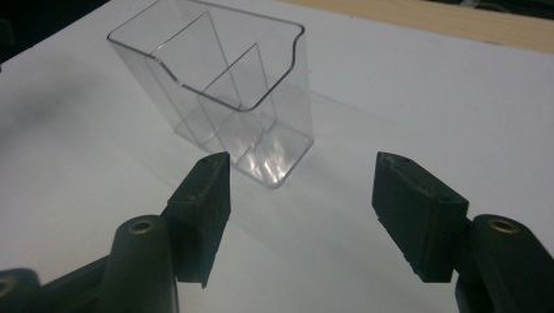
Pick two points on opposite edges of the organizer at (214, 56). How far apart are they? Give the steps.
Physical span ≈ 14.7 cm
Opposite edges: (134, 18), (310, 121)
Span in pixels = sqrt((310 - 134)^2 + (121 - 18)^2) = 204 px
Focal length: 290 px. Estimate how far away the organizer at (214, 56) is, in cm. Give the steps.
Depth = focal length * physical span / span in pixels = 290 * 14.7 / 204 = 20.9 cm
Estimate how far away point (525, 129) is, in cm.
21.3
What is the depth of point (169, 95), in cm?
20.2
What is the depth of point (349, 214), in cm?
19.8
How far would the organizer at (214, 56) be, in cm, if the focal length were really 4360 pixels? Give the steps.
Depth = focal length * physical span / span in pixels = 4360 * 14.7 / 204 = 314.2 cm
